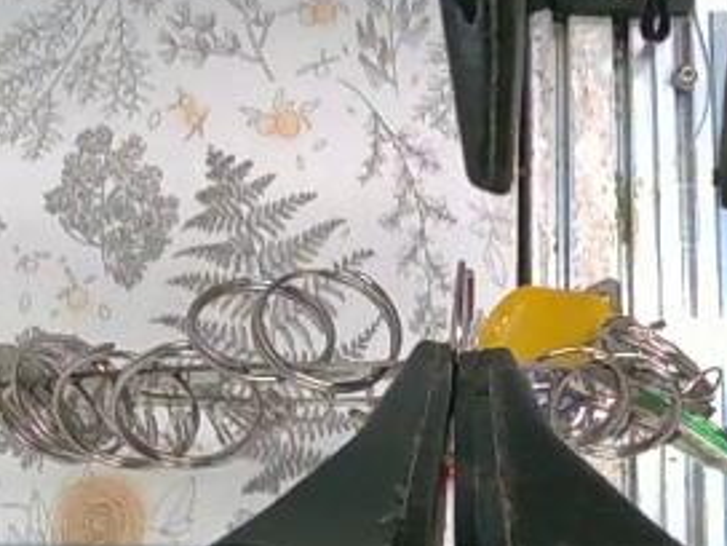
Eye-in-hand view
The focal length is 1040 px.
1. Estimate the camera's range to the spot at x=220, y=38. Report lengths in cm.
about 49.2 cm
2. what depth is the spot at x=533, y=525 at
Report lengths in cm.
about 8.1 cm
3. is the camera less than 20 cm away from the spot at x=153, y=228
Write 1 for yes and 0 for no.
0
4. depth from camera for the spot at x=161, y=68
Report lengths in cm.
about 49.0 cm
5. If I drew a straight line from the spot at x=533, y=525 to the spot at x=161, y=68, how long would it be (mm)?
about 438 mm
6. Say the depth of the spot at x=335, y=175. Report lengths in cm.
about 48.1 cm
